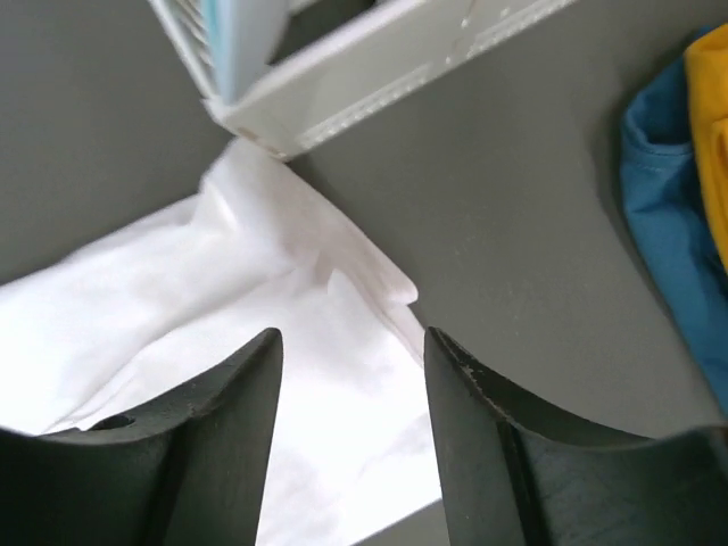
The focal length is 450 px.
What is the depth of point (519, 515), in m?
0.064
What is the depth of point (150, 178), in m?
0.207
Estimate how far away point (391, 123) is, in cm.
20.2
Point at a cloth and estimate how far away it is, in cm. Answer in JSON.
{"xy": [661, 187], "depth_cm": 18.4}
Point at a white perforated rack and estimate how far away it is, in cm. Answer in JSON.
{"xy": [405, 42], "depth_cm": 13.7}
